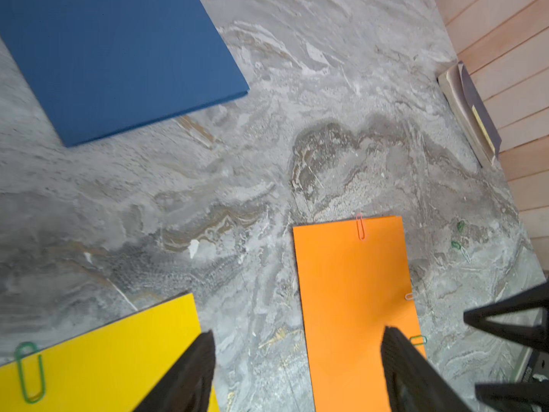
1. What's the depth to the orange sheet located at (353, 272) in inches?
10.5 inches
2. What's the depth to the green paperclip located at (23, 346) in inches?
5.5 inches
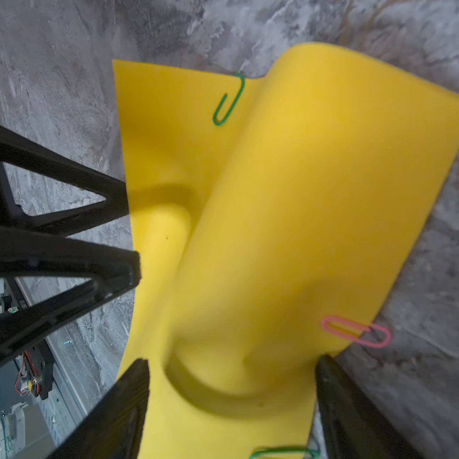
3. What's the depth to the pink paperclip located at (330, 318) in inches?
3.5 inches
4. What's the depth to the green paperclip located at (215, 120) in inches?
4.5 inches
